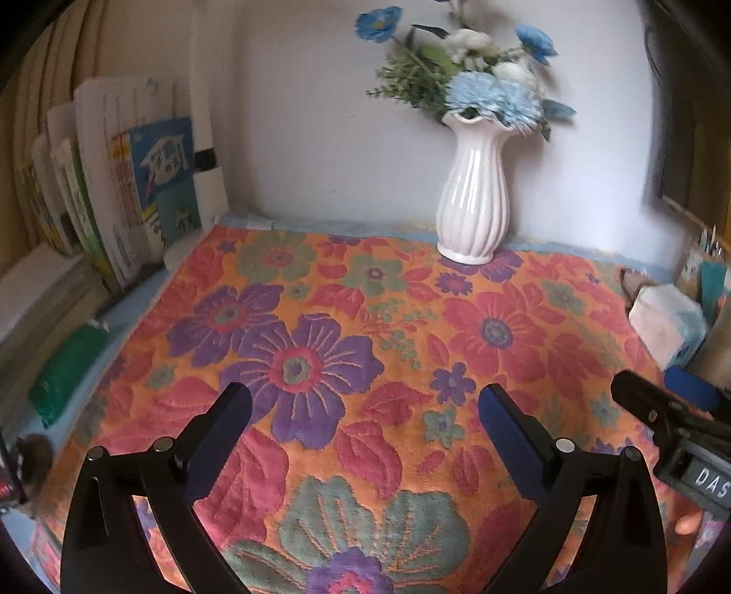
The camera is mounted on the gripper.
**Question:** From this vantage point, how far off is the spot at pixel (380, 263)?
A) 54.5cm
B) 98.8cm
C) 30.1cm
**Answer:** C) 30.1cm

**Question:** Could you estimate how far the floral orange cloth at (365, 328) is from the camera?
A) 21.9cm
B) 10.5cm
C) 5.0cm
D) 2.4cm
**Answer:** A) 21.9cm

**Question:** What is the depth value of the spot at pixel (388, 274)?
A) 41.4cm
B) 28.5cm
**Answer:** B) 28.5cm

